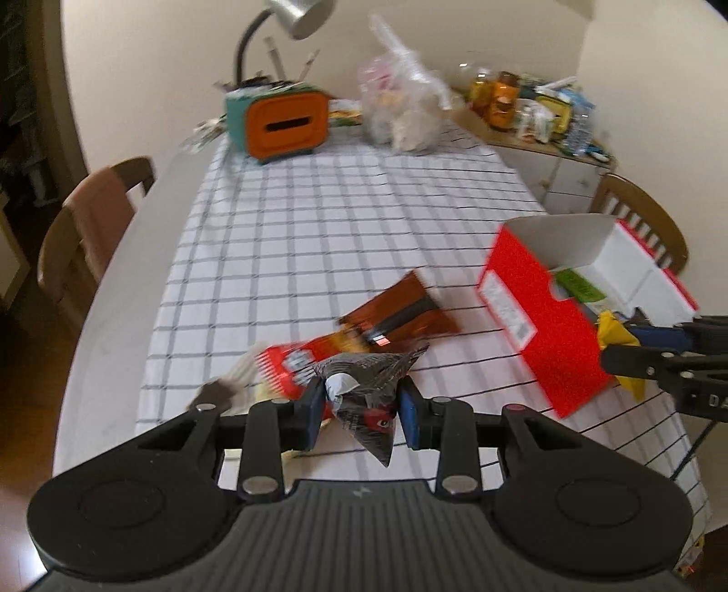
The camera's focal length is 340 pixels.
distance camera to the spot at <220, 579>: 3.4 centimetres
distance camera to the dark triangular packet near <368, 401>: 12.4 centimetres
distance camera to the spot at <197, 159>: 64.5 centimetres
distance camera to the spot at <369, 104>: 65.3 centimetres
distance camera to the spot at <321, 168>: 63.0 centimetres
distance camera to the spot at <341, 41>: 81.7 centimetres
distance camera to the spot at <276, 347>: 32.2 centimetres
